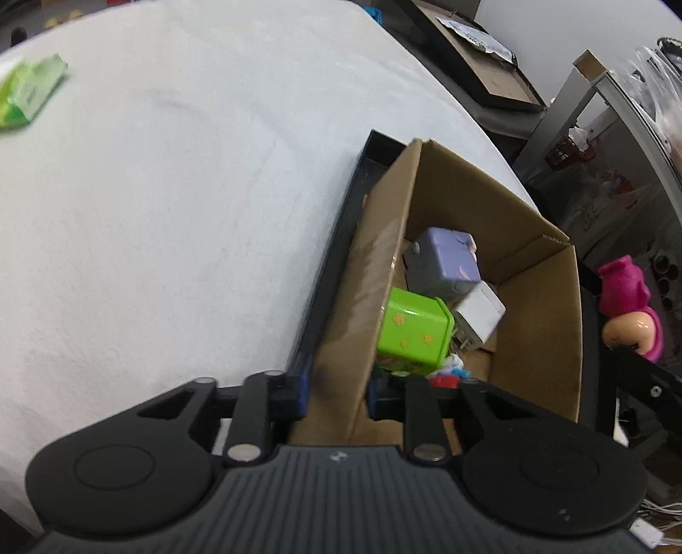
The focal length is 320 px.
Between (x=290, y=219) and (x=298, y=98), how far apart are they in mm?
150

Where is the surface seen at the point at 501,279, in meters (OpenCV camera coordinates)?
(0.144, -0.004, 0.250)

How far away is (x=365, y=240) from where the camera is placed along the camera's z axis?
6.73 inches

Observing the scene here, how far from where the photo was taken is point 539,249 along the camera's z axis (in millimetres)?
206

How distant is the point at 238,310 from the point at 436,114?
342 mm

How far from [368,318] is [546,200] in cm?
86.5

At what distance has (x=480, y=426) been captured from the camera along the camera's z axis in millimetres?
66

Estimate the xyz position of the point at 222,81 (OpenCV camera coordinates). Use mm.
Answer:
(-114, -202, 253)

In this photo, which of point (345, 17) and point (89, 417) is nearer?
point (89, 417)

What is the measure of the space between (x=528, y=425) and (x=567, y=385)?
0.14 metres

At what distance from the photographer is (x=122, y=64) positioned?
0.22 meters

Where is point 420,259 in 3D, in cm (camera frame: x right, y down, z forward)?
(5.8, -1.7, 21.1)

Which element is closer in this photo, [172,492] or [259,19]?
[172,492]

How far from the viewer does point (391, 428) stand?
179 millimetres

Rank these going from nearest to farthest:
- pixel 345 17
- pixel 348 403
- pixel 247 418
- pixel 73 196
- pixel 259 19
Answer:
pixel 247 418
pixel 348 403
pixel 73 196
pixel 259 19
pixel 345 17

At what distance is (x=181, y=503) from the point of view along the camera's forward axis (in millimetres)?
41

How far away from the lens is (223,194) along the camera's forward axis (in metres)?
0.21

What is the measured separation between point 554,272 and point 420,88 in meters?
0.32

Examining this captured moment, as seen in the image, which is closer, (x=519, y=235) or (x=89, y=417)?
(x=89, y=417)

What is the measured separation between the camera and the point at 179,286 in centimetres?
17.6

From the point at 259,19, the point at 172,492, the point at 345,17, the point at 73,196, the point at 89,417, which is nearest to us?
the point at 172,492

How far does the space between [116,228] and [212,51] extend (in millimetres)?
248

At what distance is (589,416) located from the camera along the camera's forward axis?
0.27 metres
